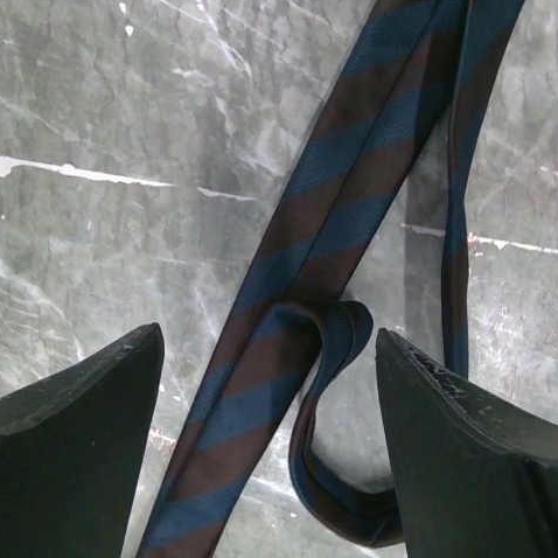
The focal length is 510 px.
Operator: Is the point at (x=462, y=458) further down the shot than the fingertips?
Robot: yes
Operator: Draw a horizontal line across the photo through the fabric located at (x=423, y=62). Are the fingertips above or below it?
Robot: below
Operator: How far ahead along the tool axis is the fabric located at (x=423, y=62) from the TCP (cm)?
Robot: 13.7 centimetres
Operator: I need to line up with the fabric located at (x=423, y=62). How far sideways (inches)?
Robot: right: 2.5 inches
